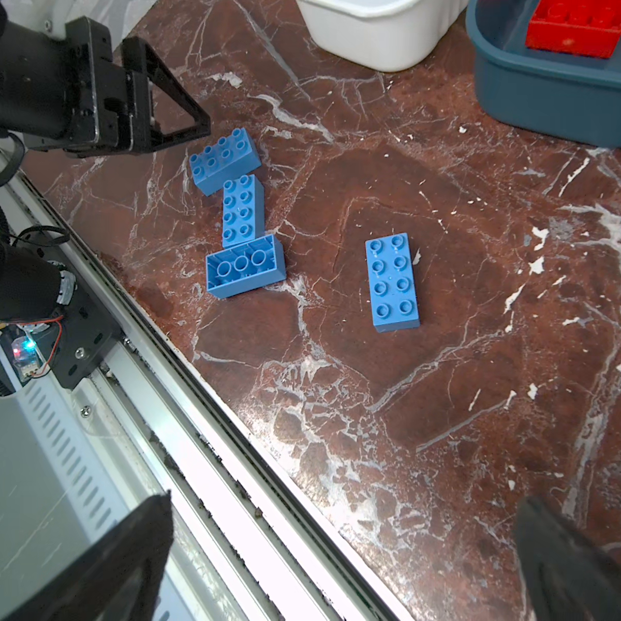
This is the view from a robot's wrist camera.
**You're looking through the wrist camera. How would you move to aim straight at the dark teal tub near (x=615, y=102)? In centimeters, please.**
right: 17.2 centimetres, then up: 9.9 centimetres

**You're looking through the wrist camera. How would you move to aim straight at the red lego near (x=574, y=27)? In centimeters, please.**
right: 18.0 centimetres, then up: 14.8 centimetres

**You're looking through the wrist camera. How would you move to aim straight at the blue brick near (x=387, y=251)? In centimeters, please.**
right: 4.0 centimetres, then up: 0.9 centimetres

